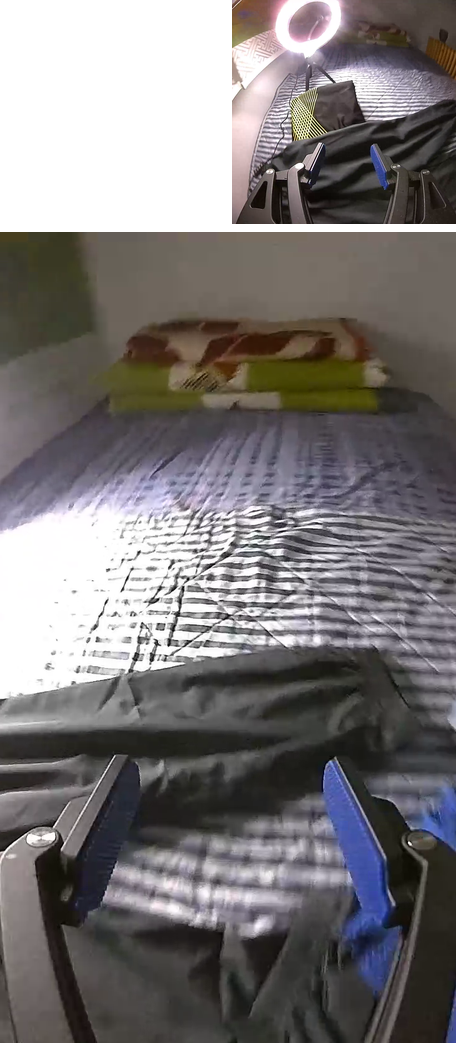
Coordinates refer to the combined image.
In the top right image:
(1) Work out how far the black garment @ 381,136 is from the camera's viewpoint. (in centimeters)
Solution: approximately 30.6 centimeters
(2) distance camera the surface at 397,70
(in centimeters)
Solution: approximately 59.3 centimeters
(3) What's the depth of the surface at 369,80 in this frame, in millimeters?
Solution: approximately 538 millimeters
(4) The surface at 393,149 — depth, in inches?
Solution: approximately 11.0 inches
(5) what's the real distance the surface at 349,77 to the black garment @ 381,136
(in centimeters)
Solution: approximately 38.8 centimeters
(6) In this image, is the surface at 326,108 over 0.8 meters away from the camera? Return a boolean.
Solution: false
